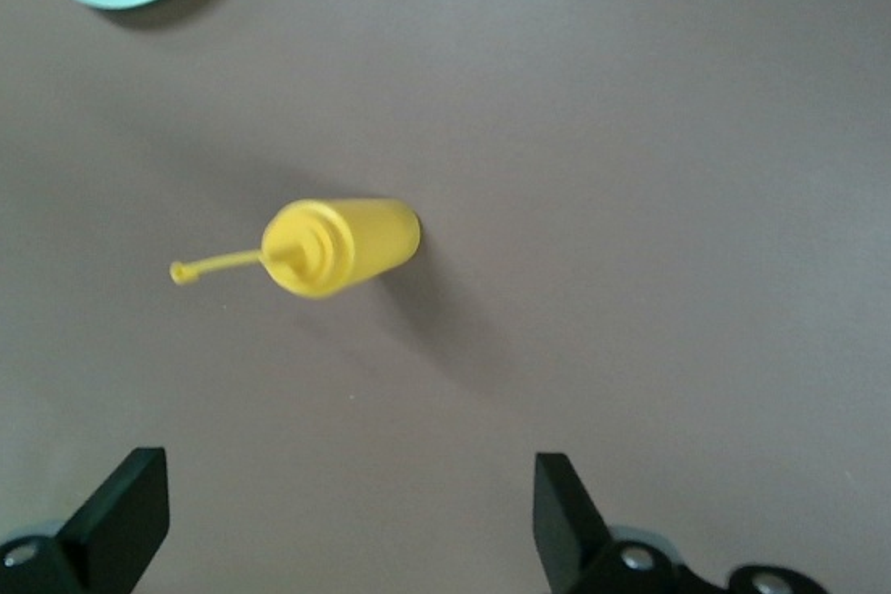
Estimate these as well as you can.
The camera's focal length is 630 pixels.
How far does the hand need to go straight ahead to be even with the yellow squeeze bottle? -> 13.6 cm
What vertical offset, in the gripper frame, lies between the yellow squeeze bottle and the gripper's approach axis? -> up 4.0 cm
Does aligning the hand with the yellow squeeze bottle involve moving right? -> no
